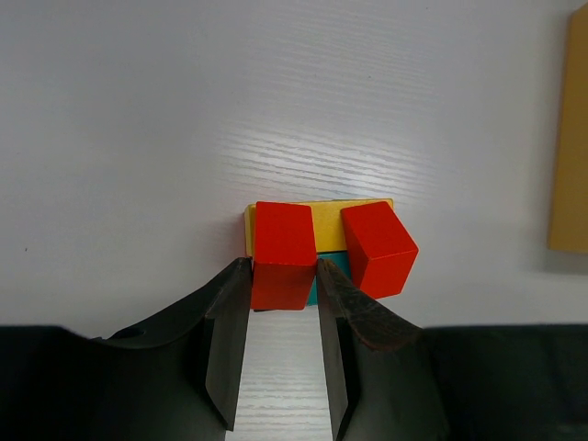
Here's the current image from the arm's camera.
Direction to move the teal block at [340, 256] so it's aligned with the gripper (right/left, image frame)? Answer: left
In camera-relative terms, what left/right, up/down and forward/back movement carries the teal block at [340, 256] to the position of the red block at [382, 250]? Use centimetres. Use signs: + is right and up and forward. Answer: [+1.7, +0.4, -1.8]
